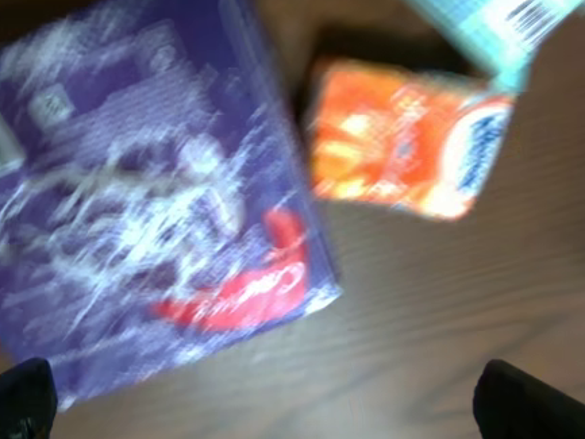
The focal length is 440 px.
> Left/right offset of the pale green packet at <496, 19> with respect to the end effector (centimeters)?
8.5 cm right
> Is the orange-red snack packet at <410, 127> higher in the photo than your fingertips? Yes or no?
yes
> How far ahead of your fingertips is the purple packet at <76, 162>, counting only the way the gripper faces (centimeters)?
5.3 cm
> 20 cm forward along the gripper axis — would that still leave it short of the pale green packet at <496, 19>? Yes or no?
no
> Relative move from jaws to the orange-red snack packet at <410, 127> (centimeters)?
5.6 cm right / 3.4 cm up / 9.4 cm forward
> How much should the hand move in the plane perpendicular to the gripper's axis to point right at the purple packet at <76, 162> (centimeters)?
5.4 cm left / 3.3 cm up
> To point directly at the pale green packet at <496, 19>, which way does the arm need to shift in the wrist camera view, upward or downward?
up
